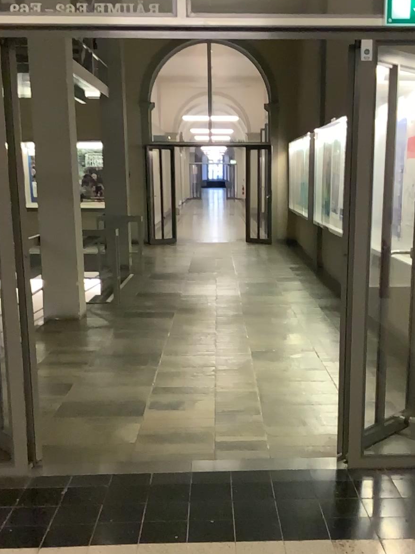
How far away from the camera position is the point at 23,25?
3517mm

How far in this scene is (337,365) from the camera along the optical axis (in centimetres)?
412

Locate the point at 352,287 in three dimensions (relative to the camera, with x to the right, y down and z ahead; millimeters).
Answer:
(761, 56, 3919)

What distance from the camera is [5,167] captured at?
11.9ft

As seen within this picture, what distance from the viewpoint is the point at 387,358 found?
4256mm

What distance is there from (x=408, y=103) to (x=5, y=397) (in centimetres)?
274

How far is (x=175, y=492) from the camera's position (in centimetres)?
356

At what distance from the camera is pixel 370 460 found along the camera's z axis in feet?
12.6

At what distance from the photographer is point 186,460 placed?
13.0ft

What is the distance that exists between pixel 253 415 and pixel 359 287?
1.19 metres

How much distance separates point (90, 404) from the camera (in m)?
4.83

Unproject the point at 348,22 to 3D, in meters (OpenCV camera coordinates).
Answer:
(0.64, -1.14, 3.44)

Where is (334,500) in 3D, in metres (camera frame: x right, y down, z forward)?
(0.59, 1.04, 3.42)

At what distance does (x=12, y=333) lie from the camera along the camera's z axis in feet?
12.5
